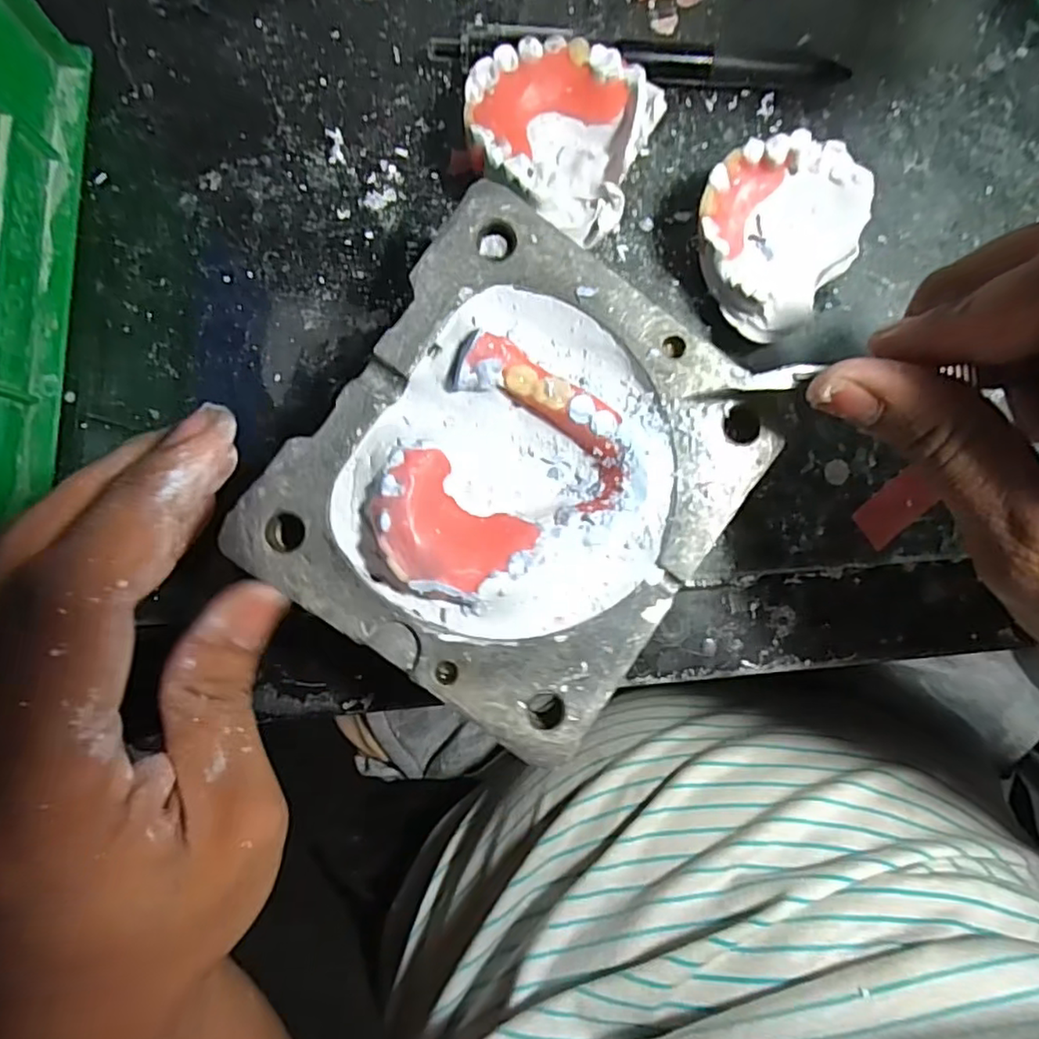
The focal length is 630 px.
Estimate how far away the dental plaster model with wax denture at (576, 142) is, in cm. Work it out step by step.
Edges: (464, 86), (624, 209)
True size ~ 6.6 cm
Size in the image = sqrt((624 - 464)**2 + (209 - 86)**2) = 202 px
Depth = focal length * true size / size in the image = 630 * 6.6 / 202 = 20.6 cm
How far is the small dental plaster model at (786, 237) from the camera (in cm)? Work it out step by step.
Edges: (769, 137), (769, 343)
True size ~ 7.0 cm
Size in the image = 343 - 137 = 206 px
Depth = focal length * true size / size in the image = 630 * 7.0 / 206 = 21.4 cm
